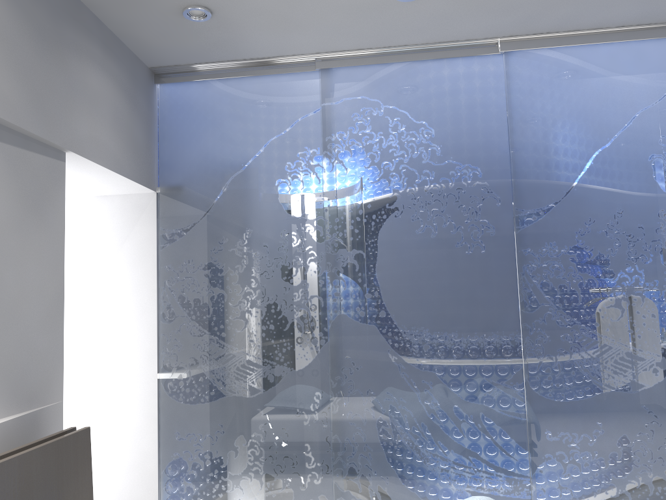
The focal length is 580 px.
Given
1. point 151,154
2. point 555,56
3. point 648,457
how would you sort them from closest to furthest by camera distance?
point 648,457, point 555,56, point 151,154

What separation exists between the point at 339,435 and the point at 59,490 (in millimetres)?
1563

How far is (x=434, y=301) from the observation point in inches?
128

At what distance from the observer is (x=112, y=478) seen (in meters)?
3.43

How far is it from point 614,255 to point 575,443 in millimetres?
1023

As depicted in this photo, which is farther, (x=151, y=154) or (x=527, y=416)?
(x=151, y=154)

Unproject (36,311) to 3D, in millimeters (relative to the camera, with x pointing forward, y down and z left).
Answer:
(2350, 250, 1207)

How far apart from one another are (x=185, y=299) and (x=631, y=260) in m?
2.53

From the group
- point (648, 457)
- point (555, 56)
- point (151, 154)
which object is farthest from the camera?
point (151, 154)

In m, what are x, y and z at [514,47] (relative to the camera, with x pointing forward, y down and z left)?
(3.29, -1.15, -1.04)

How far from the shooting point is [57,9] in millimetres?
2532

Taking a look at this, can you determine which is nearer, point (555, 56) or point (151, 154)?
point (555, 56)

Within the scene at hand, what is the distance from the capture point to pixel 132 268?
11.6ft

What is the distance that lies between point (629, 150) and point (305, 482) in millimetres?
2577

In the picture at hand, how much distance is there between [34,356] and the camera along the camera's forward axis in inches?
91.4

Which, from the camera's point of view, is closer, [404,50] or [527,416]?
[527,416]

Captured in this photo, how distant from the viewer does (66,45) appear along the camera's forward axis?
2594 mm

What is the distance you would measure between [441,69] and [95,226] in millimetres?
2299

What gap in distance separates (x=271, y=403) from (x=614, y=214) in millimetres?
2183

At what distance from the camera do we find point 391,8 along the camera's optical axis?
2912 millimetres

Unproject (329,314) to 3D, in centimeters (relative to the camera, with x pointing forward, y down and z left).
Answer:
(331, 37, 2)

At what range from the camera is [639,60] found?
320 centimetres

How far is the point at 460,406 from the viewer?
317 cm
